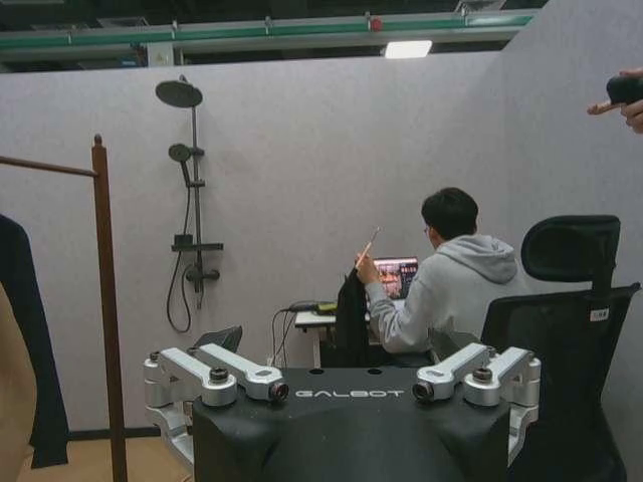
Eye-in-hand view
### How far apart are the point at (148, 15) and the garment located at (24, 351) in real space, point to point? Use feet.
14.8 feet

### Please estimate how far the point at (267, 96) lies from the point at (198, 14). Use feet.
8.8 feet

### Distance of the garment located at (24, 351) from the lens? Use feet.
3.1 feet

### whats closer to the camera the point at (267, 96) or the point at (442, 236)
The point at (442, 236)

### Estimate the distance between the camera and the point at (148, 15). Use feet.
14.1 feet

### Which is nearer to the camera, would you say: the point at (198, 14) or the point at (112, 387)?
The point at (112, 387)

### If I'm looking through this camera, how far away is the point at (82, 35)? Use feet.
13.1 feet

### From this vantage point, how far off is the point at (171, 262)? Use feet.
7.5 feet

